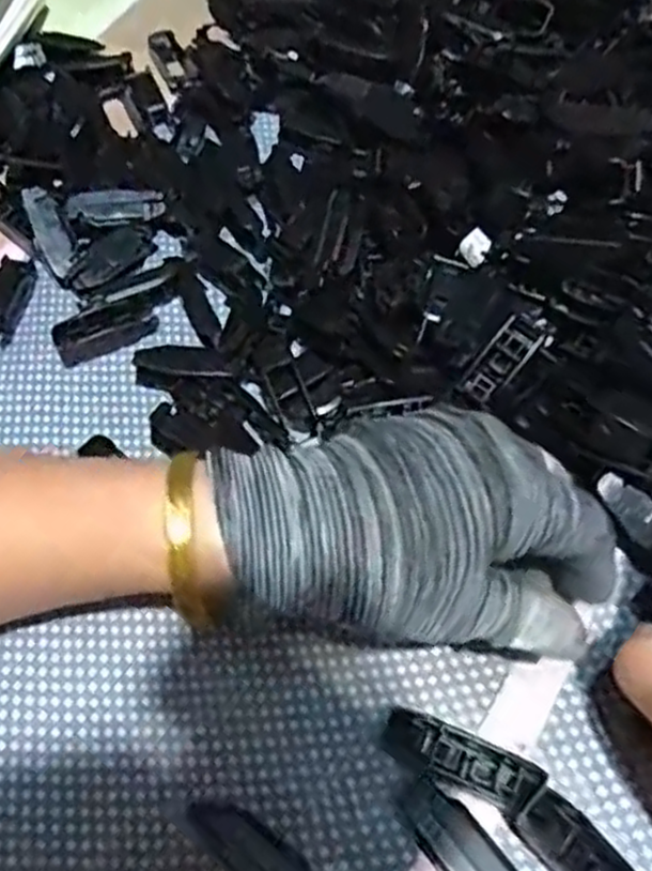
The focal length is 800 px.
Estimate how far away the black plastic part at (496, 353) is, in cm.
32.5
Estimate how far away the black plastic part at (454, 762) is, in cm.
28.2
